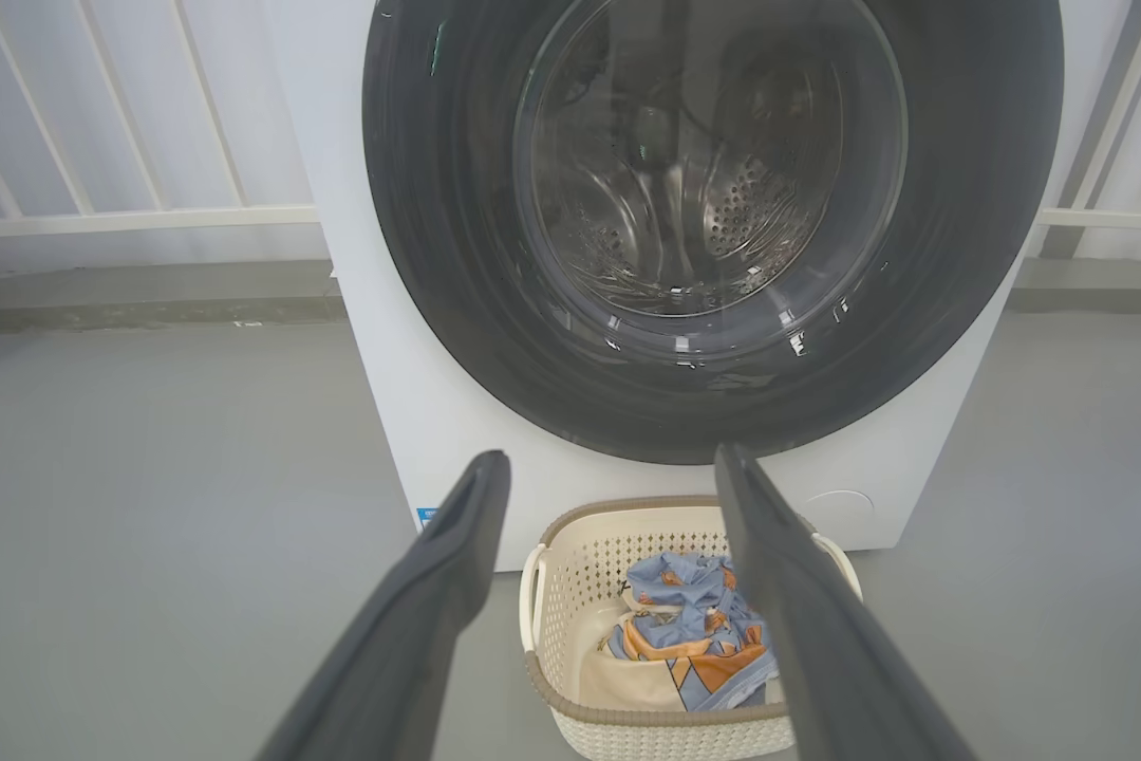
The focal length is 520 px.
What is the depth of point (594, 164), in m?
0.412
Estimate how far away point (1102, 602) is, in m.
0.587
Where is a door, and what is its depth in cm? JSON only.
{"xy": [966, 263], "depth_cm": 38.8}
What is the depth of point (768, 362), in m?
0.450
